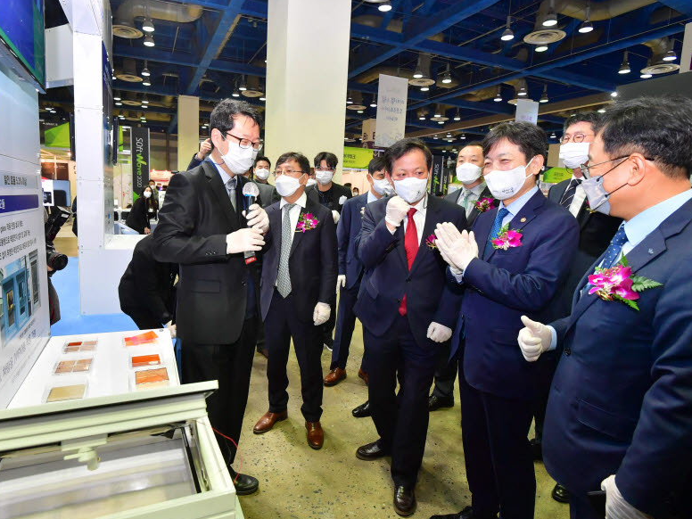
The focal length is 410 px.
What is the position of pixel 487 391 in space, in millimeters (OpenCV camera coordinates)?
(564, 536, 1740)

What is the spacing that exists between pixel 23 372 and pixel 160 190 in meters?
11.8

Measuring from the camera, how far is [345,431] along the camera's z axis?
114 inches

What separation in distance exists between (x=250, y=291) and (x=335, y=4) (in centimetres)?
442

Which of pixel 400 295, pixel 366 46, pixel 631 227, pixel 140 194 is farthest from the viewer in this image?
pixel 366 46

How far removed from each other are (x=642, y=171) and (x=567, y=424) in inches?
29.3

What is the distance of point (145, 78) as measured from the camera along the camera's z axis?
544 inches

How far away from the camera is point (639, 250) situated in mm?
1191

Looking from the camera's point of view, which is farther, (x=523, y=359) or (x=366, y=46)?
(x=366, y=46)

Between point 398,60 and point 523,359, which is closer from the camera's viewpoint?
point 523,359

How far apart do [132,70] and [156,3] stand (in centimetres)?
388

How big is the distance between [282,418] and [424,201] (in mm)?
1840

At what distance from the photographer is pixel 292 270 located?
2.62 meters

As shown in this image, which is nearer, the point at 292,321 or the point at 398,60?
the point at 292,321

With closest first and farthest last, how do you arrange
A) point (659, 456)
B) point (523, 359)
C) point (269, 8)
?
point (659, 456), point (523, 359), point (269, 8)

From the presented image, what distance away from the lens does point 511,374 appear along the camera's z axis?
1690mm

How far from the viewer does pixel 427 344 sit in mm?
2122

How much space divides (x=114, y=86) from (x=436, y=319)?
53.4 ft

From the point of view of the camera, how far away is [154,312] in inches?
91.5

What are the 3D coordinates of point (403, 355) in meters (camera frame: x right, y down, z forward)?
(0.29, 0.50, 2.21)

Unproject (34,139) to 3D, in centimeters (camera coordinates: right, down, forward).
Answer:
(-141, -54, 175)

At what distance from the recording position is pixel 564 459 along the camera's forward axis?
128 cm

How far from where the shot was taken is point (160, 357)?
1.53 meters
